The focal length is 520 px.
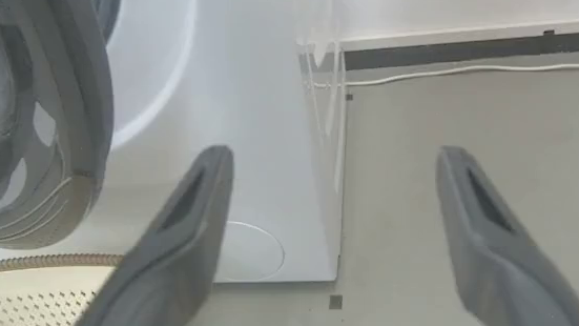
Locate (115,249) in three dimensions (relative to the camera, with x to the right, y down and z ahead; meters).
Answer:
(-0.210, 0.104, 0.640)

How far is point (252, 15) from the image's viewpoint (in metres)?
0.414

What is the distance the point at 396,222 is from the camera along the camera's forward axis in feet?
2.423

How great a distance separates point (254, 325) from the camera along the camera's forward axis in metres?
0.655

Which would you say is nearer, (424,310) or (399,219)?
(424,310)

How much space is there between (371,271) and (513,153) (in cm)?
32.0

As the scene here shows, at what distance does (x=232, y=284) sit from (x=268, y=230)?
5.93 inches

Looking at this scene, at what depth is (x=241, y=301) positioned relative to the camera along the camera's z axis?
68.4 cm

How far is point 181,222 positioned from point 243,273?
57.5 cm

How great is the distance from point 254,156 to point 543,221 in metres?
0.431

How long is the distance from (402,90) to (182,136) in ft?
1.916

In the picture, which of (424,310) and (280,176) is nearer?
(280,176)

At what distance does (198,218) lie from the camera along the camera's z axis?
9.1cm

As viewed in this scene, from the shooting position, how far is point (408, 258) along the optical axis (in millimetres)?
687

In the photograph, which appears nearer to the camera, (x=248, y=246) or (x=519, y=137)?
(x=248, y=246)

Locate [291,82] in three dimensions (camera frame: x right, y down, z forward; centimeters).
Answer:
(0.2, -7.1, 45.2)

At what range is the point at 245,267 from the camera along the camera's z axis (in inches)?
25.24

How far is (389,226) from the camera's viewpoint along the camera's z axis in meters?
0.735

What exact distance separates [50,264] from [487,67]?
820 mm

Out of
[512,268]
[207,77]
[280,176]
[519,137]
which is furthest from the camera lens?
[519,137]

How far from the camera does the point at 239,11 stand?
413 mm

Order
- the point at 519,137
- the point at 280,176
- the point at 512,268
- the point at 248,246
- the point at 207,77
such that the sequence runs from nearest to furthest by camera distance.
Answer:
the point at 512,268 → the point at 207,77 → the point at 280,176 → the point at 248,246 → the point at 519,137

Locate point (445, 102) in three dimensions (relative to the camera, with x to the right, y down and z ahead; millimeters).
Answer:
(288, -112, 932)
